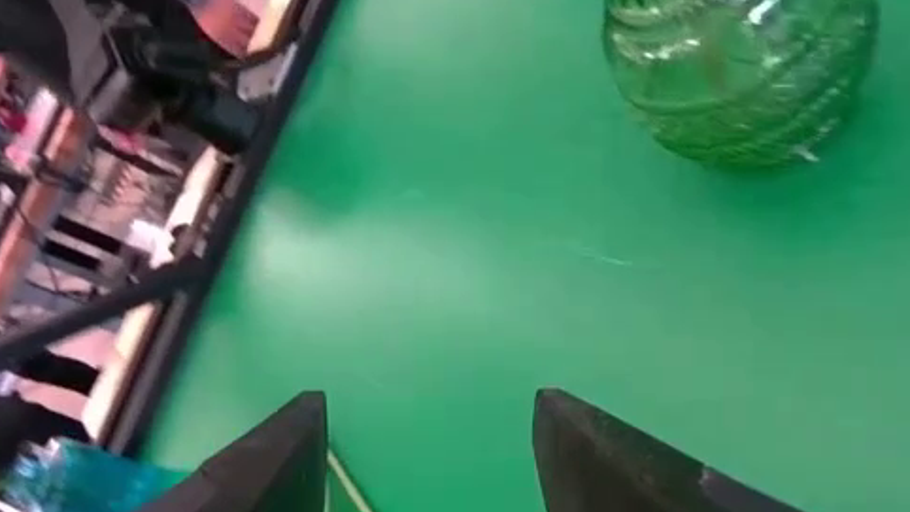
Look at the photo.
The up/down move of the end effector in its own frame that lines it up with the green vase is 2.5 inches up.
To center on the green vase, the arm must translate right.
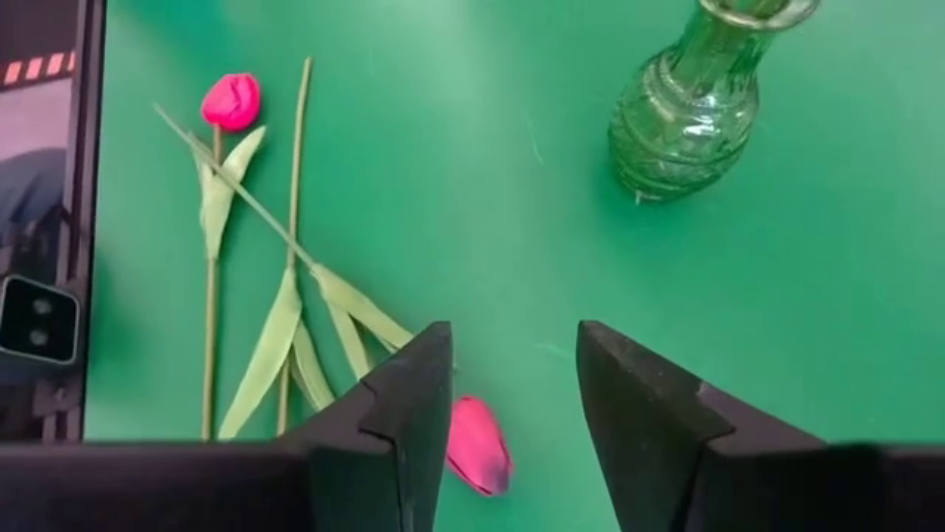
The up/down move of the end effector in its own frame that lines it up with the red tulip near [477, 452] is 4.2 inches down.
To center on the green leaf near [276, 337], the arm must translate left.
